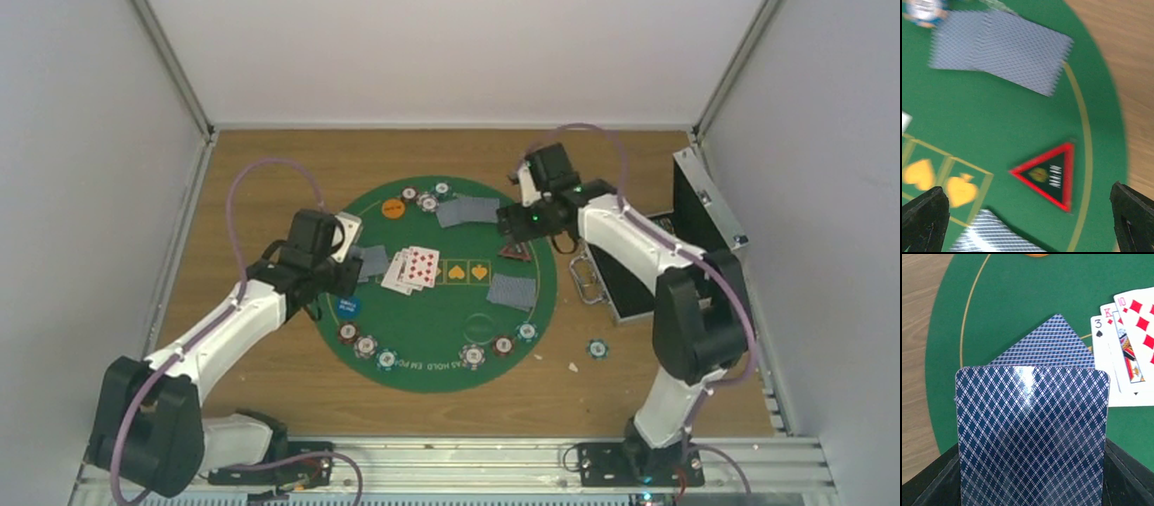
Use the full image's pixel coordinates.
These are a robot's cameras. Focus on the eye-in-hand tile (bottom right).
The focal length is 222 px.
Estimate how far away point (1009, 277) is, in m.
0.224
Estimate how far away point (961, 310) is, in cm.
22.1
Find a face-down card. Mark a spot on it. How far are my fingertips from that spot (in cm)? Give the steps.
Where the fingertips would meet: pixel (1034, 452), depth ≈ 9.5 cm
Face-down card: pixel (1032, 438), depth ≈ 7.9 cm
Ahead = object depth - fingertip depth = 7.9 - 9.5 = -1.6 cm
Right of the fingertips ≈ -0.1 cm
Down from the fingertips ≈ -1.1 cm
Distance = √(ahead² + right² + down²) = √((-1.6)² + (-0.1)² + (-1.1)²) = 1.9 cm
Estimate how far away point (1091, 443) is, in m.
0.079
